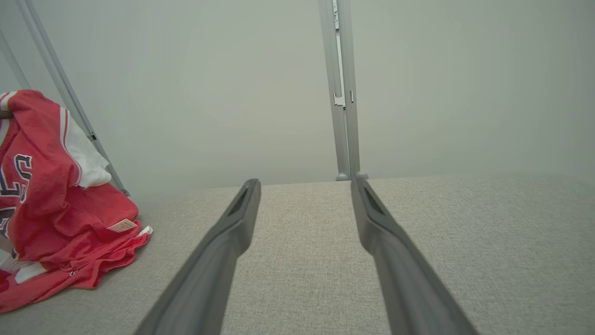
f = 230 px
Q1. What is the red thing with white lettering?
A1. A sports jersey

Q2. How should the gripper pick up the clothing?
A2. Pinch a loose fold of the fabric and lift it slowly so it doesn't snag or slip.

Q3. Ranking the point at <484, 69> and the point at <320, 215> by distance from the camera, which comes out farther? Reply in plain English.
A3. I think the point at <484, 69>.

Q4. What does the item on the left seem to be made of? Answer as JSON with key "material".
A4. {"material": "fabric"}

